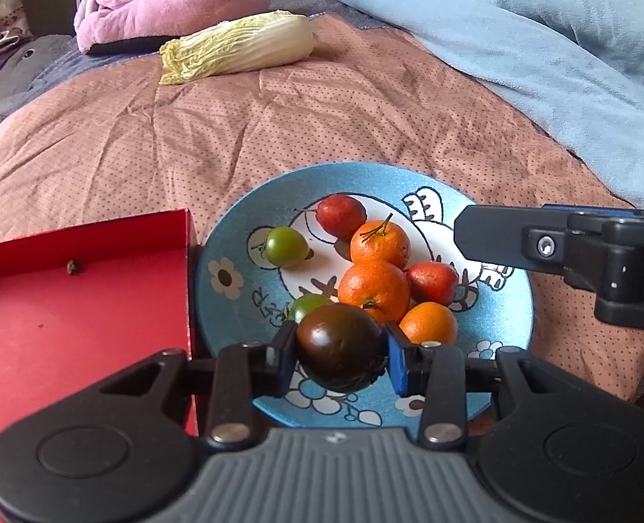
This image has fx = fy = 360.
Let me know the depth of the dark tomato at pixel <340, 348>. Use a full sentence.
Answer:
The photo places the dark tomato at pixel <340, 348> at a depth of 12.0 cm.
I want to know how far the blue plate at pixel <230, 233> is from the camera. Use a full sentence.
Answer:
The camera depth at the blue plate at pixel <230, 233> is 23.2 cm.
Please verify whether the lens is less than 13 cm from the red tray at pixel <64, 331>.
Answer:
no
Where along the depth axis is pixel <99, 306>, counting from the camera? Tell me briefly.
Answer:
Pixel <99, 306> lies at roughly 20.4 cm from the camera.
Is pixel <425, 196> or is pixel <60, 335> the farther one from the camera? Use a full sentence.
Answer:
When pixel <425, 196> and pixel <60, 335> are compared by camera distance, the farther is pixel <425, 196>.
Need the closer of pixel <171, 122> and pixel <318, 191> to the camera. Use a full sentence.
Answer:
For pixel <171, 122> versus pixel <318, 191>, closer to the camera is pixel <318, 191>.
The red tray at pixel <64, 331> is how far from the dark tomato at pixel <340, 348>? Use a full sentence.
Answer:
The distance separating the dark tomato at pixel <340, 348> and the red tray at pixel <64, 331> is roughly 18.8 cm.
